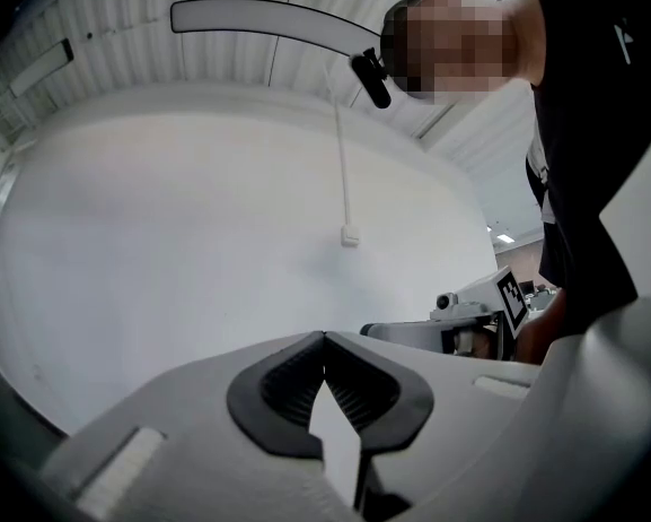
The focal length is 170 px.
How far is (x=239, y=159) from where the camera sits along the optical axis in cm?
75.7

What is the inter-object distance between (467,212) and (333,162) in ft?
5.404

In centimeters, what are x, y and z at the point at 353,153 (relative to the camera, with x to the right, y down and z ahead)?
(20.3, -76.3, 106.5)

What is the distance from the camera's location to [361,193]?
0.981 metres

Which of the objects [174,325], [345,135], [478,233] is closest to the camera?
[174,325]

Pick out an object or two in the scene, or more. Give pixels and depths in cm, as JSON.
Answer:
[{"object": "small white box", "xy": [350, 236], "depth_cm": 81.2}]

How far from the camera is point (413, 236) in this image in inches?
41.64

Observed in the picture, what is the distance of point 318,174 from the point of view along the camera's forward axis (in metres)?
0.906

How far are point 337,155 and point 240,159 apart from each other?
2.006 ft

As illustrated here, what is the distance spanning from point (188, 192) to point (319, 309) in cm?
81.1

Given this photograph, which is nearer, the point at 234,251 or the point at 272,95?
the point at 234,251

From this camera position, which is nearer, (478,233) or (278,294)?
(278,294)

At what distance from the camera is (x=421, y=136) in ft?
4.970

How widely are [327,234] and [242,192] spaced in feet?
1.525

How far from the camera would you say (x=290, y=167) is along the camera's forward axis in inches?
33.52

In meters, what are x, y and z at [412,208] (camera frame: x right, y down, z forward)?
(0.638, -0.378, 1.133)

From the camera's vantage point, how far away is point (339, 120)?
3.705 ft

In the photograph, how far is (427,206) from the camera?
122.2 cm
